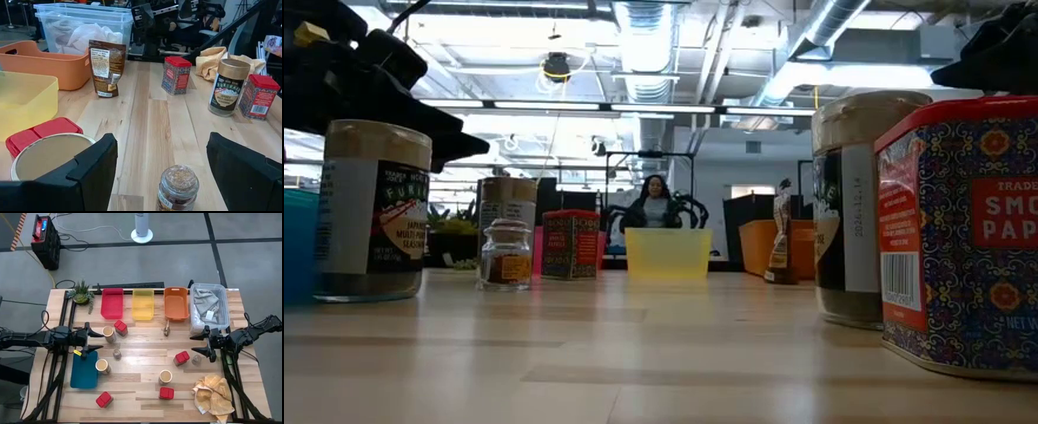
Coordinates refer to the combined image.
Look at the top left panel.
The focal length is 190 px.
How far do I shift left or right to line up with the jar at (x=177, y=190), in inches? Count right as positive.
0.9
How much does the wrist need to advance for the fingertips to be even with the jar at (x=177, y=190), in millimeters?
56
